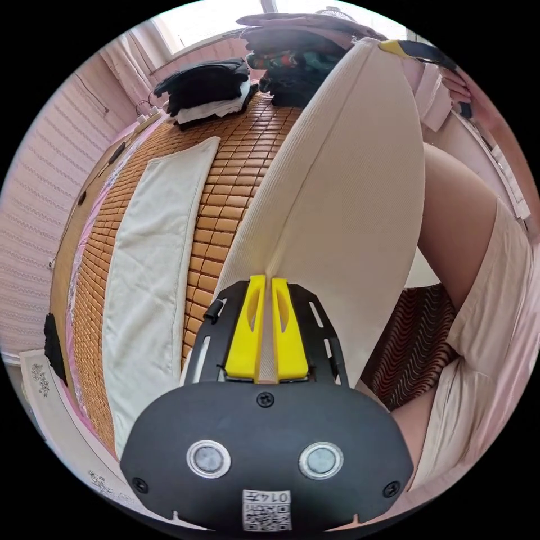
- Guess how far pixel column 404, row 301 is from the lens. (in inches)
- 12 inches
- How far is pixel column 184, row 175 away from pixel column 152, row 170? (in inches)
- 6 inches
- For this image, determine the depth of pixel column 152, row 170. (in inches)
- 12 inches
